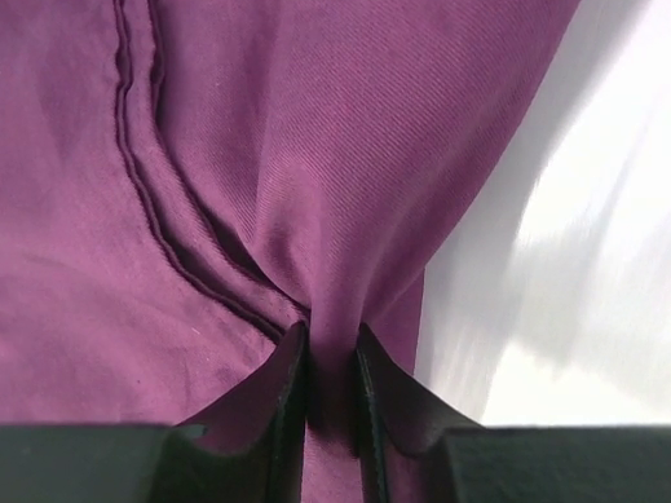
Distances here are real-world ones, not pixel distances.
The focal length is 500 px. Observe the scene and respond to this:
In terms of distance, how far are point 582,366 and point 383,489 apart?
89 mm

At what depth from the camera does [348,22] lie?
0.391 ft

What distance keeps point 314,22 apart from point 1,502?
119 mm

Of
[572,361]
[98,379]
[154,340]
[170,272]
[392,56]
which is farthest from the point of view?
[98,379]

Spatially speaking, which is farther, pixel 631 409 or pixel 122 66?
pixel 122 66

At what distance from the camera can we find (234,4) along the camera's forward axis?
0.146m

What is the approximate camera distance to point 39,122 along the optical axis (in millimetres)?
184

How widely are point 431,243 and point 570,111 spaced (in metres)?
0.047

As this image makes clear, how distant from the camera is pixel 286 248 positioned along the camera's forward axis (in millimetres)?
138

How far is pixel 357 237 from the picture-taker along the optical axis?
0.122 meters

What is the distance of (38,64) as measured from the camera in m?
0.181

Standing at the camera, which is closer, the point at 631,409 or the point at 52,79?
the point at 631,409

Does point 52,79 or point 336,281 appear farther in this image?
point 52,79

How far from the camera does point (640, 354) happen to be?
12.5 centimetres

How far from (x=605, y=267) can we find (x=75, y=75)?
0.177m

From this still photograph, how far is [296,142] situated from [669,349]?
0.345 feet

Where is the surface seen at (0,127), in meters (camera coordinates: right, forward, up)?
(-0.133, 0.199, 0.049)

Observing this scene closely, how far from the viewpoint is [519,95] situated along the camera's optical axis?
121 millimetres

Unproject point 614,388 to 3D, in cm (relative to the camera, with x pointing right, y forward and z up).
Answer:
(7.4, 13.1, -3.6)

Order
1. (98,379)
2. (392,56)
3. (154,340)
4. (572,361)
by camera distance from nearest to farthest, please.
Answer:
(392,56) < (572,361) < (154,340) < (98,379)

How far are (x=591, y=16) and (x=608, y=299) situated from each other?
69 millimetres

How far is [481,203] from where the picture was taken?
5.57 inches

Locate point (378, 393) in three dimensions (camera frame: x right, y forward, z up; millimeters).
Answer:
(8, 93, -27)
